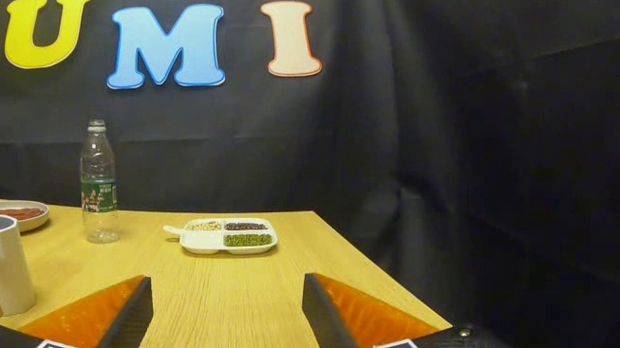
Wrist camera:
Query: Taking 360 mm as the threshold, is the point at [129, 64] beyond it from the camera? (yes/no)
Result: Yes.
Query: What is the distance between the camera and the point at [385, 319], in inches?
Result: The point at [385, 319] sits about 4.4 in away.
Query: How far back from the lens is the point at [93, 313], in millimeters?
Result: It's roughly 89 mm from the lens.
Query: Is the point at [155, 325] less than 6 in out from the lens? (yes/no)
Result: No.
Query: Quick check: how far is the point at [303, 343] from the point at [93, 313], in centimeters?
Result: Roughly 20.0 cm in a straight line.
